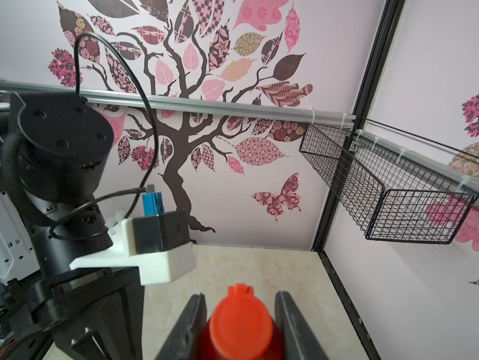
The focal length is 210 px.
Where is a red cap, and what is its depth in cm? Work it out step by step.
Location: (241, 321)
Edge pixels: (215, 308), (270, 342)
Span in the image = sqrt((270 - 215)**2 + (342 - 308)**2) = 65 px
True span ~ 2.2 cm
Depth = focal length * true span / span in the image = 210 * 2.2 / 65 = 7.1 cm
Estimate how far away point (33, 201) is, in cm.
18.6
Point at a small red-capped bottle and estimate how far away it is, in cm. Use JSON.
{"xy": [241, 343], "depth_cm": 7.2}
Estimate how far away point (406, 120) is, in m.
0.49
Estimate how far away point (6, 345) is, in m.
0.43
